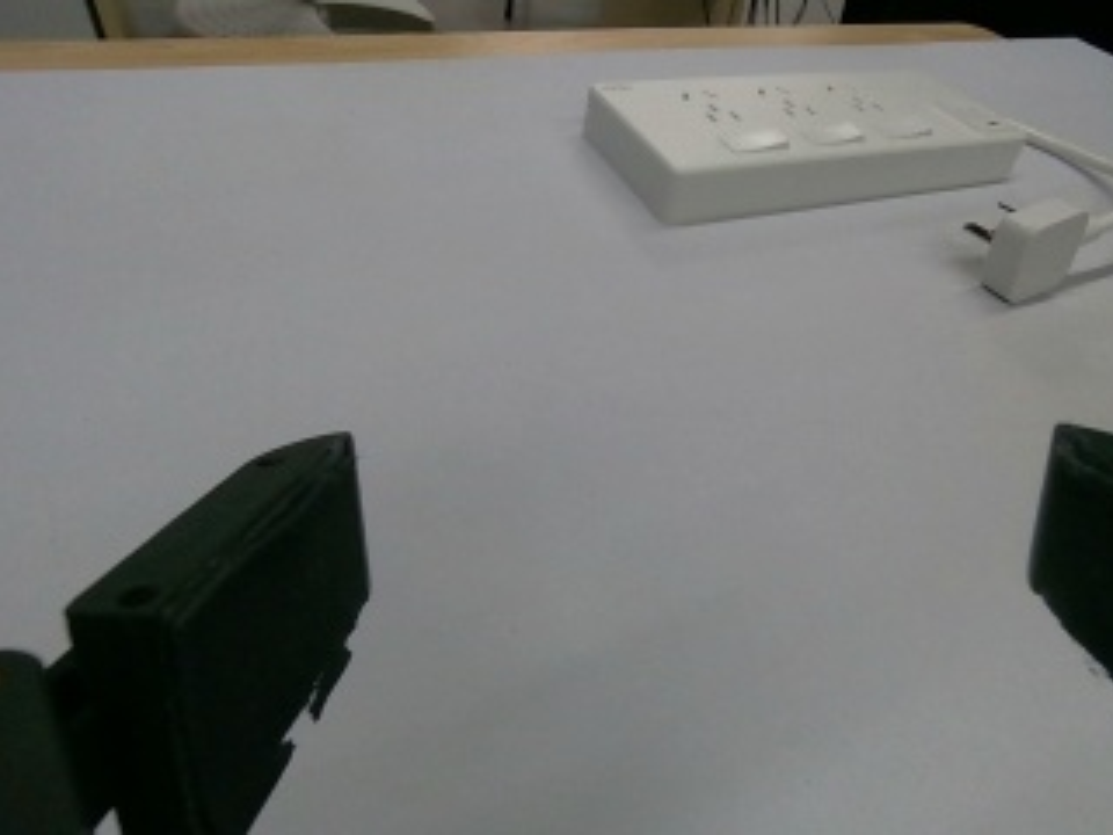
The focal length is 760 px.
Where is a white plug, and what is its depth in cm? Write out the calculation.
Position in the image: (1034, 238)
Endpoints: (986, 264), (1083, 235)
Size in the image = √((1083 − 986)² + (264 − 235)²) = 101 px
True size ≈ 4.3 cm
Depth = focal length × true size / size in the image = 760 × 4.3 / 101 = 32.4 cm
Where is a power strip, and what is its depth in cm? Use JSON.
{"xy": [735, 147], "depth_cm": 32.4}
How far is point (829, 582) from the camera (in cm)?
20.0
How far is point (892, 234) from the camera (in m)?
0.343
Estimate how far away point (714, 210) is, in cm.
32.5
